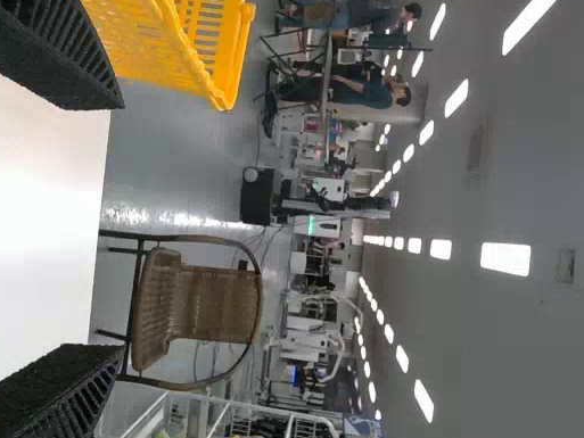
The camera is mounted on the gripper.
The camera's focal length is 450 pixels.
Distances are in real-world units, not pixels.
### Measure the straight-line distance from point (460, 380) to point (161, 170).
4.4 metres

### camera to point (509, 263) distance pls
4.2 metres

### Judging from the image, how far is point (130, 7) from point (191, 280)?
1.6 metres

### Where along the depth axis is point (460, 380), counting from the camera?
5.2 metres

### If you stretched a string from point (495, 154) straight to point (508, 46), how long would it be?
1.2 metres

